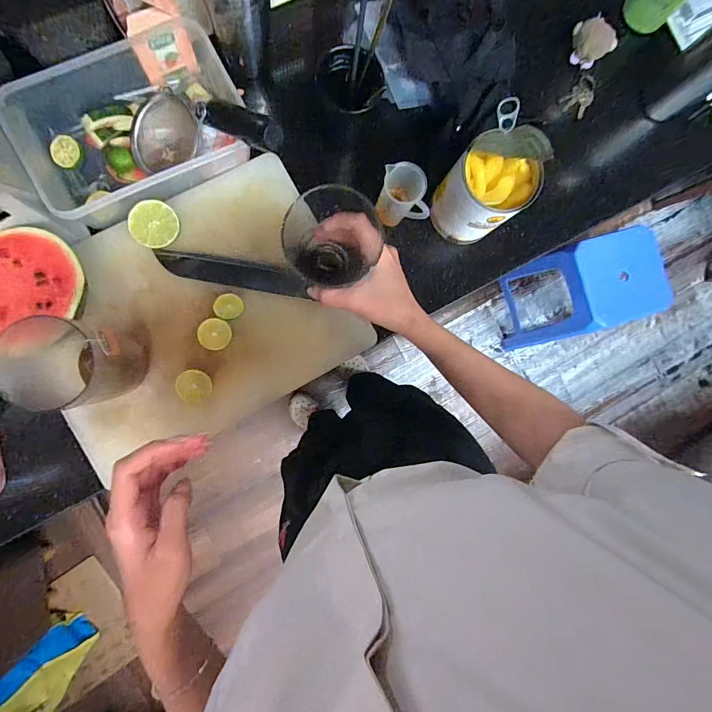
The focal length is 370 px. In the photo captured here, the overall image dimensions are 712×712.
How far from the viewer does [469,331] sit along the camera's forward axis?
1444 mm

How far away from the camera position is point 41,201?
1.337 feet

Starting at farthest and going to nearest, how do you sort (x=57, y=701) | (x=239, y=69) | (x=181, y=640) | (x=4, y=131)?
1. (x=57, y=701)
2. (x=239, y=69)
3. (x=4, y=131)
4. (x=181, y=640)

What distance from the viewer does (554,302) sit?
148.1cm

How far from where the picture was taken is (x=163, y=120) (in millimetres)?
479

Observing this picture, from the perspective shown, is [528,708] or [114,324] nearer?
[528,708]

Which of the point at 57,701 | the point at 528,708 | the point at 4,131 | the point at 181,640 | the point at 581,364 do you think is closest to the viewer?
the point at 528,708

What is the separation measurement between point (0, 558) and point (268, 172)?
3.570 ft

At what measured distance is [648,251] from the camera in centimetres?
109.9

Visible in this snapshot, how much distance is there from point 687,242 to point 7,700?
2716mm

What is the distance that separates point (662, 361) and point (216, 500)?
1788 mm

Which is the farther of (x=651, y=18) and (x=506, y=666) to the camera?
(x=651, y=18)

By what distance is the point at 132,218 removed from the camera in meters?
0.434

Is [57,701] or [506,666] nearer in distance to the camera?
[506,666]

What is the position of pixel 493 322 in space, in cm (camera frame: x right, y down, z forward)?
(52.1, -12.8, 145.5)

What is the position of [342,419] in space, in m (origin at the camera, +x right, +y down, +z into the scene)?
(-0.052, 0.222, 1.299)

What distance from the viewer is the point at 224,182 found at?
0.490m

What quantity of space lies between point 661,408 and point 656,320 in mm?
353

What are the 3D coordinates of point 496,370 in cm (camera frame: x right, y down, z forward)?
(13.7, 1.4, 37.5)

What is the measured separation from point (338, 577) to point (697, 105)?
82.8 centimetres

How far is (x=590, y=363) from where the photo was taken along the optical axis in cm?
151.0

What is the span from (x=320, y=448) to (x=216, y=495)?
396mm

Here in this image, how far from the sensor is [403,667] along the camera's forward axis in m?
0.180
